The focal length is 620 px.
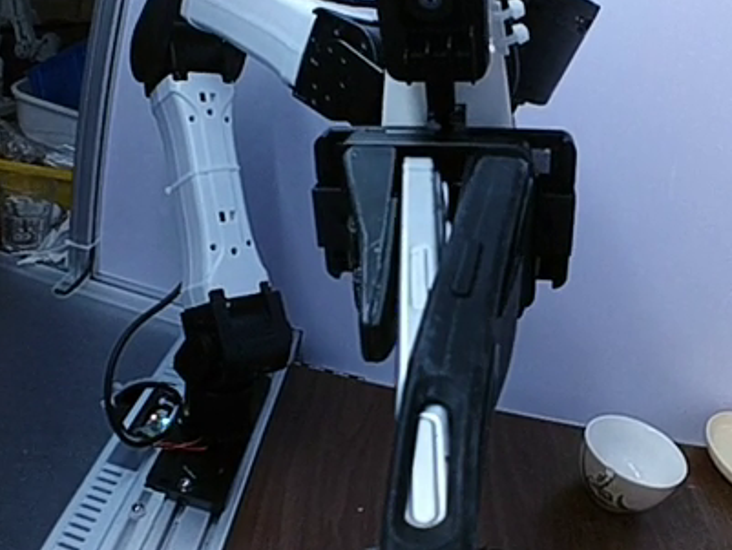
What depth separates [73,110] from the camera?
2.701 ft

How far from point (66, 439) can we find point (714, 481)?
711 mm

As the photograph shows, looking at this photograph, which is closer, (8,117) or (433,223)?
(433,223)

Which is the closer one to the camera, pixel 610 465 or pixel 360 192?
pixel 360 192

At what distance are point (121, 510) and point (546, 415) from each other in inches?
21.28

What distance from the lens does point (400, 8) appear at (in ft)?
0.592

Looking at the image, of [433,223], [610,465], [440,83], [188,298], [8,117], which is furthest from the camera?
[8,117]

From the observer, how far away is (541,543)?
517 mm

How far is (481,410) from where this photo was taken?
8.5cm

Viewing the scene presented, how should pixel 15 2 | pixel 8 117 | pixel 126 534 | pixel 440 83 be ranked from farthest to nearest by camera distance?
pixel 8 117 > pixel 15 2 > pixel 126 534 > pixel 440 83

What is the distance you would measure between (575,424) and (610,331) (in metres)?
0.123

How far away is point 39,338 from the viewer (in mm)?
608

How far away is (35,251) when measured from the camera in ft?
2.450

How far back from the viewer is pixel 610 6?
570 millimetres

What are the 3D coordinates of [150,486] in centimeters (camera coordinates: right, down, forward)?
(-18.2, 17.5, 47.7)

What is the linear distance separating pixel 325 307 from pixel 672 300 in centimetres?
42.5

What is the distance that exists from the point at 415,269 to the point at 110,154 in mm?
671

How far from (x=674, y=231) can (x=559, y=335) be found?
0.618 ft

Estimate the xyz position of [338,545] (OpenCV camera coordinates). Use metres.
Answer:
(-0.026, 0.220, 0.476)

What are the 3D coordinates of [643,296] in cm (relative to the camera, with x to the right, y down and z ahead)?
(33.5, 2.9, 69.9)

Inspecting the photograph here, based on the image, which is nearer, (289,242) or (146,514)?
(146,514)

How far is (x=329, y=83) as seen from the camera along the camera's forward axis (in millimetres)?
341

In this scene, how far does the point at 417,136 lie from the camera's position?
222 millimetres
